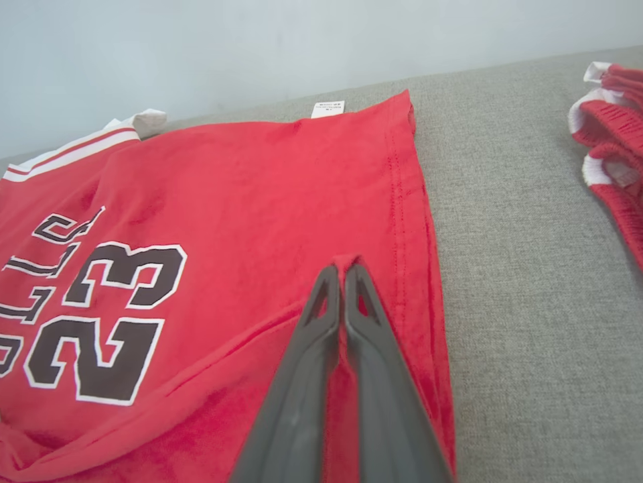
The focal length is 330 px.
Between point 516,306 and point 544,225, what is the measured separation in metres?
0.052

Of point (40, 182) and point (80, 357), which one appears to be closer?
point (80, 357)

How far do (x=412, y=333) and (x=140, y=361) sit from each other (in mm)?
140

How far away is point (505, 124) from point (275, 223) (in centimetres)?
17.1

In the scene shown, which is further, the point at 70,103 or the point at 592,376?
the point at 70,103

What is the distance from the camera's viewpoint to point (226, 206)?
0.228 meters

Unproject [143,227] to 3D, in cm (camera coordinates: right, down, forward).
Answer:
(-12.0, -0.9, 23.4)

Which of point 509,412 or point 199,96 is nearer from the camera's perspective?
point 509,412

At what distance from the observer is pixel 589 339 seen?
126mm

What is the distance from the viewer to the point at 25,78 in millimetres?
503

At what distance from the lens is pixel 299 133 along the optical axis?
0.265 m

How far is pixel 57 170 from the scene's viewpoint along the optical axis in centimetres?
31.2

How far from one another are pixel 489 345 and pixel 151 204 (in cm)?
23.3

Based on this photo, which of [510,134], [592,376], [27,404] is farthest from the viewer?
[510,134]

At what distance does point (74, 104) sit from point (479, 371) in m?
0.642

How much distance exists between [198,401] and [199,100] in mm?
467

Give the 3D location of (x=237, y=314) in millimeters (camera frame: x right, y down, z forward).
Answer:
(-44, 39, 176)

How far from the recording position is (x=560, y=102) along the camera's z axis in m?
0.224

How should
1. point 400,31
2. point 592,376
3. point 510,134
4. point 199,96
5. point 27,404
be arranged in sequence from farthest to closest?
point 199,96
point 400,31
point 510,134
point 27,404
point 592,376

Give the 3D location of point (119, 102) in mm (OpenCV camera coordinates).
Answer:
(-294, -202, 521)

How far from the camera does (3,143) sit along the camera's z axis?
0.597 m

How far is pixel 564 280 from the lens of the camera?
14.3 centimetres

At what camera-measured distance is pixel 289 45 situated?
0.435 m
